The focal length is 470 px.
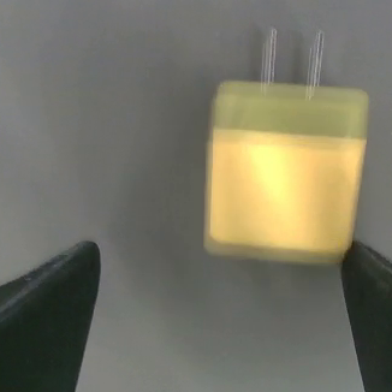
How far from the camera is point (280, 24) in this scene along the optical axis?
0.477ft

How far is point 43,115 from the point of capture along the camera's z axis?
0.163 meters

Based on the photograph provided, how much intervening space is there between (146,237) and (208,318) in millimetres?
34

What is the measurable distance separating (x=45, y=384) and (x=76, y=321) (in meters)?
0.022

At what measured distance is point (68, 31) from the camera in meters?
0.158

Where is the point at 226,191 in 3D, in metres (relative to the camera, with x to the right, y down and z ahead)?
(0.009, -0.001, 0.129)

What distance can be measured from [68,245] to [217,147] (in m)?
0.070

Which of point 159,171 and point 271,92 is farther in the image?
point 159,171

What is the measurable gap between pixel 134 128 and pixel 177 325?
6.8 centimetres

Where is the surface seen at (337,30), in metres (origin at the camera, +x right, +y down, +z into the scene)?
(0.044, -0.051, 0.142)

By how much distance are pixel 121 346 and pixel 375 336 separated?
90 mm

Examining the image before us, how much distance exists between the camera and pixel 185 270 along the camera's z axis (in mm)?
160

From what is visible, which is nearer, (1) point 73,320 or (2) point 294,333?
(1) point 73,320

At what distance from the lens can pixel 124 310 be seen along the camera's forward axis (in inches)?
6.50

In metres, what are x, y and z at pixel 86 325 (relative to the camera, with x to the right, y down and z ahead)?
(-0.031, 0.037, 0.138)

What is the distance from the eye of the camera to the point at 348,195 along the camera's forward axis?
0.124m

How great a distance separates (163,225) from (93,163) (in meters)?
0.032

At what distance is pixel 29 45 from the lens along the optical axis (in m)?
0.161

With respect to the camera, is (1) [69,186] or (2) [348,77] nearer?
(2) [348,77]

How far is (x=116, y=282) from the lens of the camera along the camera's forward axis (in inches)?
6.48

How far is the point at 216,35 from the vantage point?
0.149m
